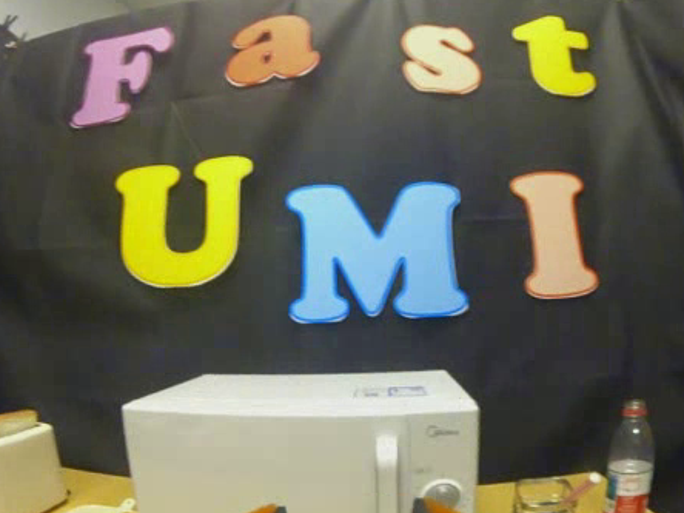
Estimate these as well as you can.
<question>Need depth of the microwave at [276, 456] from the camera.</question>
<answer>It's about 468 millimetres away.</answer>
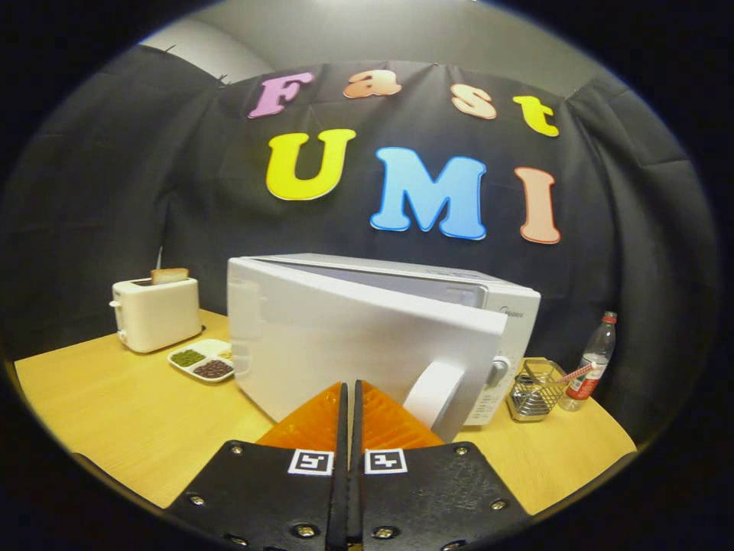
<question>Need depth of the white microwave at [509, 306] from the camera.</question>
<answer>It's about 214 millimetres away.</answer>
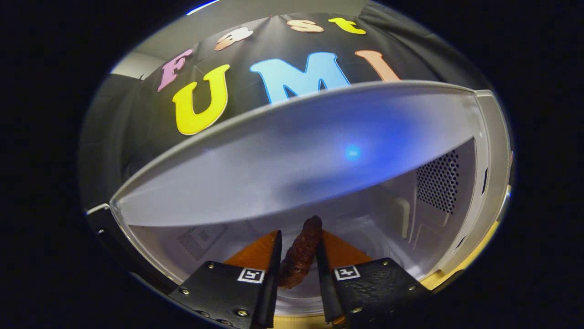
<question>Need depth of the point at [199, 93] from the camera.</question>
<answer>It's about 426 millimetres away.</answer>
